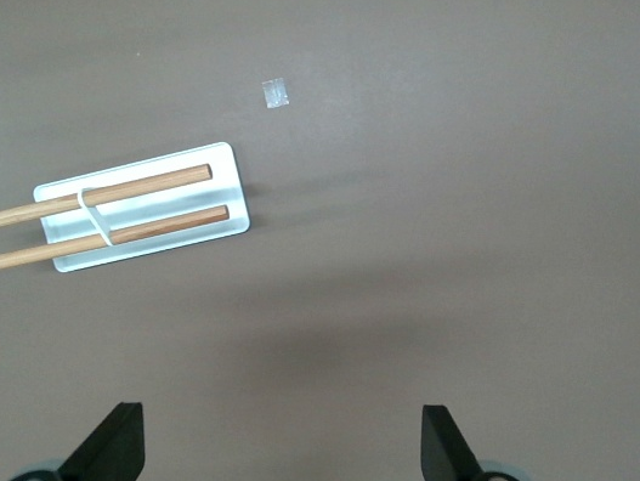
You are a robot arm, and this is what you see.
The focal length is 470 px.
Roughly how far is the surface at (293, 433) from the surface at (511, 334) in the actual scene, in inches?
11.6 inches
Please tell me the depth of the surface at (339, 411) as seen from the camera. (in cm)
58.3 centimeters
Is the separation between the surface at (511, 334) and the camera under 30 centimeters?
no
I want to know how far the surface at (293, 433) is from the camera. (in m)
0.588 meters
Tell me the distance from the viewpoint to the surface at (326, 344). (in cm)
57.1 centimeters
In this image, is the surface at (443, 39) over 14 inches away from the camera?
yes
